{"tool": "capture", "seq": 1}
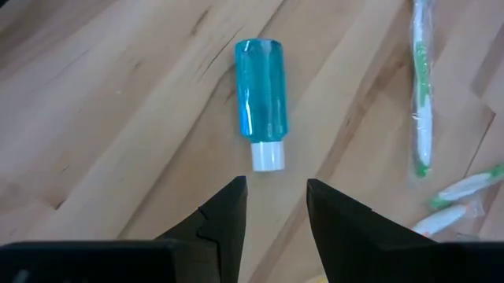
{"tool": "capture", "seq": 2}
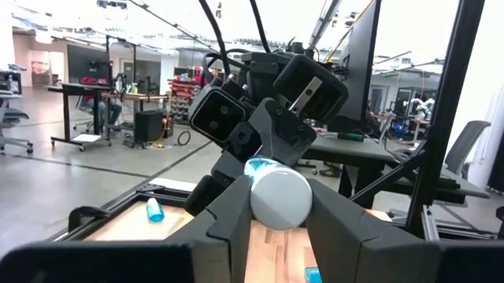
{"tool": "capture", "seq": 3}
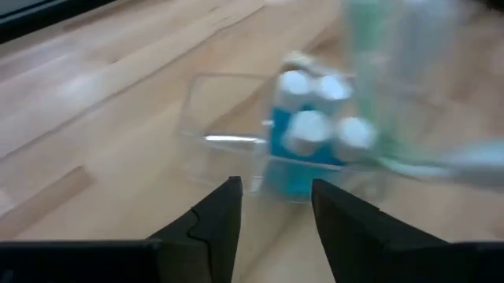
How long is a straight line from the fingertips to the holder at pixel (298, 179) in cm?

approx. 8 centimeters

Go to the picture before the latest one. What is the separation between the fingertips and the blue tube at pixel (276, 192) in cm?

approx. 2 centimeters

